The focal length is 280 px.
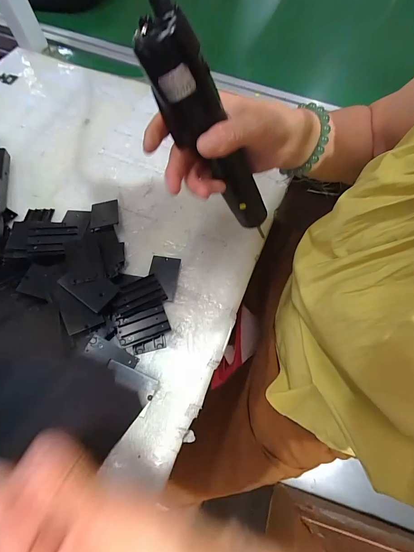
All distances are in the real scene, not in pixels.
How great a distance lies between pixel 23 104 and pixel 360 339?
60.8 cm

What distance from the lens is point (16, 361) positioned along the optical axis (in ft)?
0.887

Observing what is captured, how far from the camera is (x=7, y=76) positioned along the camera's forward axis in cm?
49.1

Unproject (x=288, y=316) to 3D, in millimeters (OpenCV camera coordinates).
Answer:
(115, 55, 410)

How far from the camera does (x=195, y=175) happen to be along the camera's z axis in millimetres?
235

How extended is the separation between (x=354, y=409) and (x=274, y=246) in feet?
1.089

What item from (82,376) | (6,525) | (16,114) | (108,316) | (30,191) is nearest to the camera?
(6,525)

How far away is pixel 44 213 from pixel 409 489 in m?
0.498

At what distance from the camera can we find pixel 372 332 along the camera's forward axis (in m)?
0.204

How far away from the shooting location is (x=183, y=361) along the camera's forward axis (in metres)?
0.315

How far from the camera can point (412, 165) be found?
207 mm

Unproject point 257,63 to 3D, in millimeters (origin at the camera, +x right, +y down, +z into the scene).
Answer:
(151, -644, 818)

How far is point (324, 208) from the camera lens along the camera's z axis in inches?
21.69

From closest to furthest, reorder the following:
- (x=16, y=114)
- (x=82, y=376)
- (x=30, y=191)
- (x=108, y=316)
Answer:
(x=82, y=376) < (x=108, y=316) < (x=30, y=191) < (x=16, y=114)

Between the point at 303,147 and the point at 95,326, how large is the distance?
0.275 m

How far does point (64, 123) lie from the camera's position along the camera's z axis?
0.449 metres

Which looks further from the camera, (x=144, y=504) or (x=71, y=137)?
(x=71, y=137)

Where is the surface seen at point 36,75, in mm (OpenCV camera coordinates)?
(-311, -367, 485)

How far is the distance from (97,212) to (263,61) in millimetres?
795

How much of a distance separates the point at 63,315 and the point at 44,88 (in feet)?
1.466

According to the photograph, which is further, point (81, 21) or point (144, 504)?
point (81, 21)

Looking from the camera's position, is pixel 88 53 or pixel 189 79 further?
pixel 88 53

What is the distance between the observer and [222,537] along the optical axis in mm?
191
